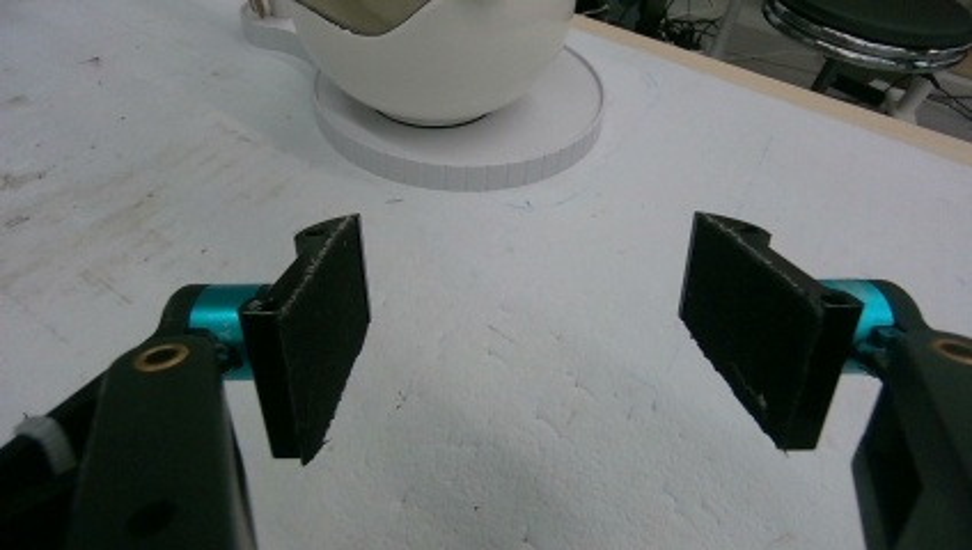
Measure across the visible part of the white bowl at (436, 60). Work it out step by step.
True size ≈ 10.6 cm
Opposite edges: (315, 63), (549, 63)
Size in pixels = 549 - 315 = 234 px
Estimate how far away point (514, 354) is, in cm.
18.5
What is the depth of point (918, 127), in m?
0.322
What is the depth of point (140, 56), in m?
0.309
